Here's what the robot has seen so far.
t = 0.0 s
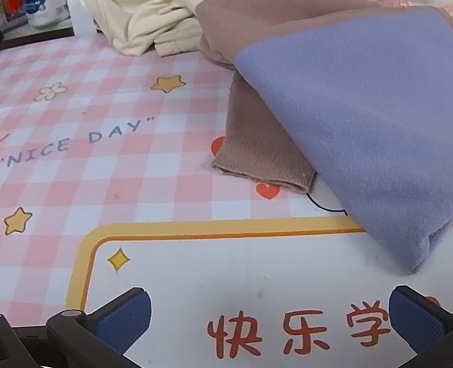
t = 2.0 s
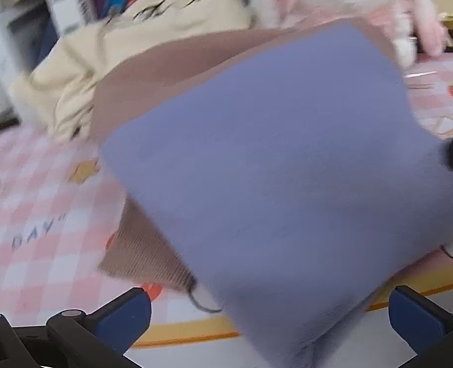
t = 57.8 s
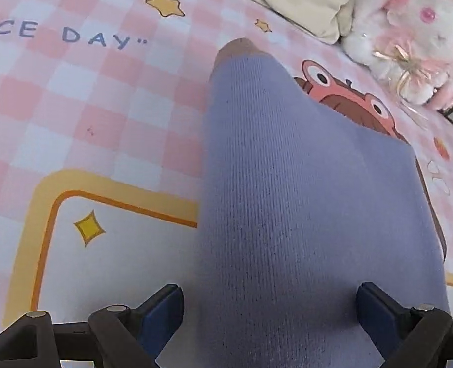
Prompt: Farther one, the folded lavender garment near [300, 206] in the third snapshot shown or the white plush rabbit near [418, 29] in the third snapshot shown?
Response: white plush rabbit

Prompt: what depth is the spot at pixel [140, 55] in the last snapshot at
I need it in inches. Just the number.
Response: 9.3

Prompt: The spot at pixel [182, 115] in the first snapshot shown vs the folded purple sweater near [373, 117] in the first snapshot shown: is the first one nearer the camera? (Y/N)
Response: N

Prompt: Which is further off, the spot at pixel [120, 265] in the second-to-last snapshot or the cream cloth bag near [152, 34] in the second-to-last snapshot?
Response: cream cloth bag near [152, 34] in the second-to-last snapshot

